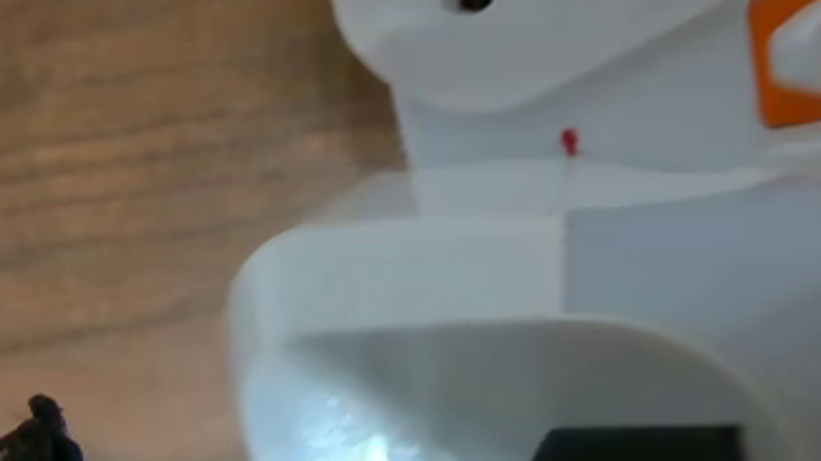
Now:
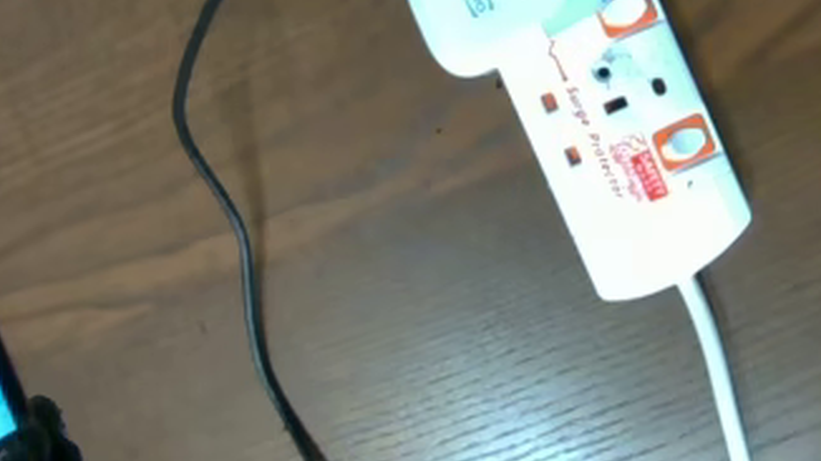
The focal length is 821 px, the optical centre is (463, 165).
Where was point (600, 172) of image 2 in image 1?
out of view
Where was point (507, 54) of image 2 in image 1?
out of view
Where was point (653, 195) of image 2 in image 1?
out of view
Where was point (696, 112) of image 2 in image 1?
out of view
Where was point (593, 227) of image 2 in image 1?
out of view
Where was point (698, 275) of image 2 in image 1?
out of view
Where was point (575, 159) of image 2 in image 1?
out of view
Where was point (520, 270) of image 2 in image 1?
out of view
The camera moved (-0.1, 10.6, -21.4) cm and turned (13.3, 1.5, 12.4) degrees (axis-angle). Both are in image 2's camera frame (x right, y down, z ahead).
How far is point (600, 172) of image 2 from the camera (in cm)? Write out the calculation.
Same point in image 1: out of view, so can't triangulate
Estimated depth ≈ 31.2 cm
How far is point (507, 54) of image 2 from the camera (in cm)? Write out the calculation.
Same point in image 1: out of view, so can't triangulate
Estimated depth ≈ 28.6 cm
